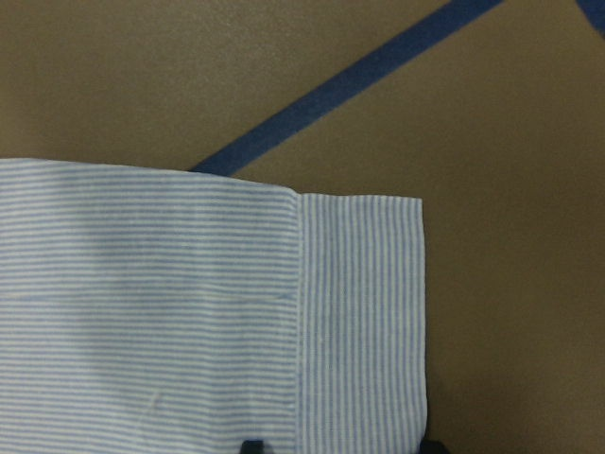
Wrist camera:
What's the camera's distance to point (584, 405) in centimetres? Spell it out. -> Fifteen centimetres.
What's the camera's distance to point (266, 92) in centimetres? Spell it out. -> Sixteen centimetres.
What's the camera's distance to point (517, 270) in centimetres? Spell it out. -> Fifteen centimetres.
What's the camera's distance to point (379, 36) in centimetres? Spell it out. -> Sixteen centimetres.
